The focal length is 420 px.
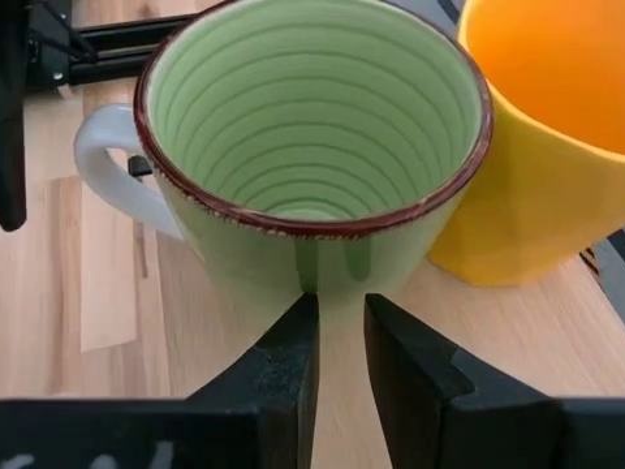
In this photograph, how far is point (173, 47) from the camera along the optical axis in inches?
4.75

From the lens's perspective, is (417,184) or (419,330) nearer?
(419,330)

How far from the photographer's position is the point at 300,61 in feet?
0.476

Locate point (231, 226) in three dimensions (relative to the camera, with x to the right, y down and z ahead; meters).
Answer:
(-0.018, -0.002, 0.093)

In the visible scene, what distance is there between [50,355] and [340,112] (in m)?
0.292

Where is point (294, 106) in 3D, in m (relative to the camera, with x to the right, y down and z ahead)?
(-0.006, -0.048, 0.157)

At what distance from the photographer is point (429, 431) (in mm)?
65

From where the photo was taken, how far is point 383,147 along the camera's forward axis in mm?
154

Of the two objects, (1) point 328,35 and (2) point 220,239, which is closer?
(2) point 220,239

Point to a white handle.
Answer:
(107, 156)

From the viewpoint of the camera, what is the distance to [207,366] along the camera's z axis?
312 millimetres

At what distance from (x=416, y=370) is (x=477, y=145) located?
0.062 meters

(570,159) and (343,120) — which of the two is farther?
(343,120)

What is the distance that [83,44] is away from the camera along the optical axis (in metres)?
0.464

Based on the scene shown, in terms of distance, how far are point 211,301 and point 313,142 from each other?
0.690 feet

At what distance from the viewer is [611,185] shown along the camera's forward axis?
0.121 meters

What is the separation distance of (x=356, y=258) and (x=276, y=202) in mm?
92

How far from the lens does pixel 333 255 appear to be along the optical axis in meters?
0.098
